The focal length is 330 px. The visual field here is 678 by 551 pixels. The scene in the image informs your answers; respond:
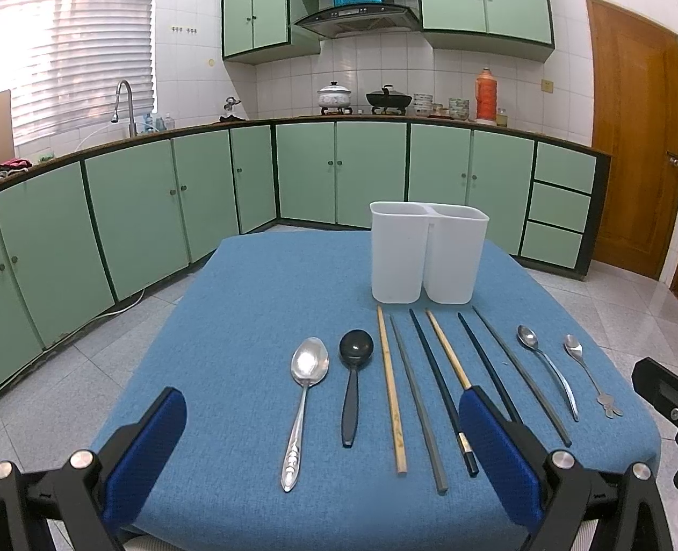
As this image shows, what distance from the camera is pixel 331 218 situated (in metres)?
2.222

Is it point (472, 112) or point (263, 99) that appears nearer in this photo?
point (472, 112)

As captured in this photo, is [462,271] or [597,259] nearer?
[462,271]

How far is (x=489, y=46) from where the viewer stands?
157.3cm

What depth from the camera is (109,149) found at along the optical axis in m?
1.091

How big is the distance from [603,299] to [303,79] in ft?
8.739

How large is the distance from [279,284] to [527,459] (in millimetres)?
437

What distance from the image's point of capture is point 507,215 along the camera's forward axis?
5.556 feet

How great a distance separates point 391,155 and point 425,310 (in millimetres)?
1643

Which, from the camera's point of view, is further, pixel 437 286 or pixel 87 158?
pixel 87 158

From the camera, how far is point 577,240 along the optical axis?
5.047ft

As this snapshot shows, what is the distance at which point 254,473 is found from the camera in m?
0.209

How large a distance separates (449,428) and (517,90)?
7.779 feet

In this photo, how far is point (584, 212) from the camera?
146.0 cm

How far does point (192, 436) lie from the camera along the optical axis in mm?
236

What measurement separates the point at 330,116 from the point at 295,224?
0.820 meters

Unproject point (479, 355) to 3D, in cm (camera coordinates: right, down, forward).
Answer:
(15.5, 8.5, 33.3)

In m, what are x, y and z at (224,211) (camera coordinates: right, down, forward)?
(-0.669, -0.386, 1.852)

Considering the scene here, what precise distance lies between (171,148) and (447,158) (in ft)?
4.787

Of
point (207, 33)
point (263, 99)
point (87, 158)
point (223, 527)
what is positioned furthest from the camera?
point (263, 99)

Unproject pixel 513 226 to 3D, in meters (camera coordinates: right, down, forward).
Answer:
(1.005, -0.295, 1.702)

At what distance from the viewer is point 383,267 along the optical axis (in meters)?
0.412

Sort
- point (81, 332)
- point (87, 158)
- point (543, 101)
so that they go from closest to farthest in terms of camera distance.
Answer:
point (87, 158) < point (81, 332) < point (543, 101)
